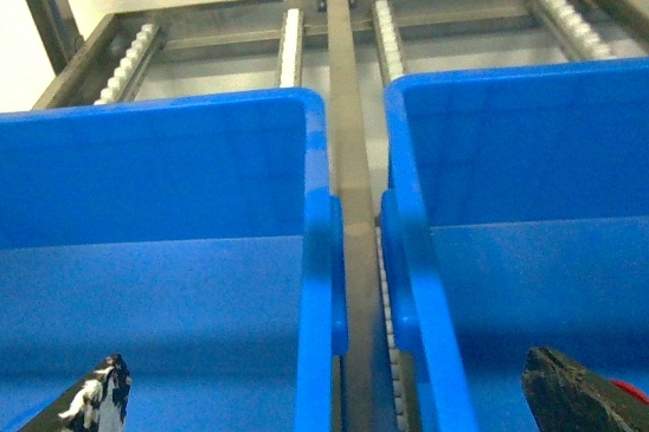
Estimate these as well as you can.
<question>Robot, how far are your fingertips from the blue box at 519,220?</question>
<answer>The distance from the fingertips to the blue box at 519,220 is 42 cm.</answer>
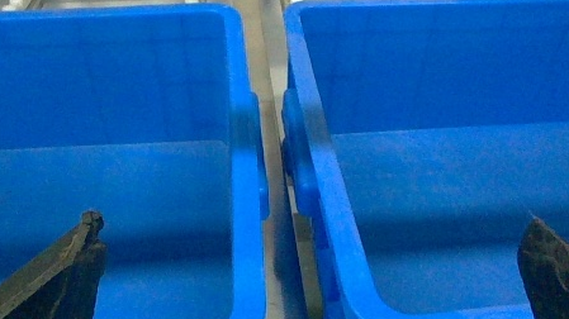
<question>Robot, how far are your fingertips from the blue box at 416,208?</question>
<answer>The distance from the fingertips to the blue box at 416,208 is 41 cm.</answer>
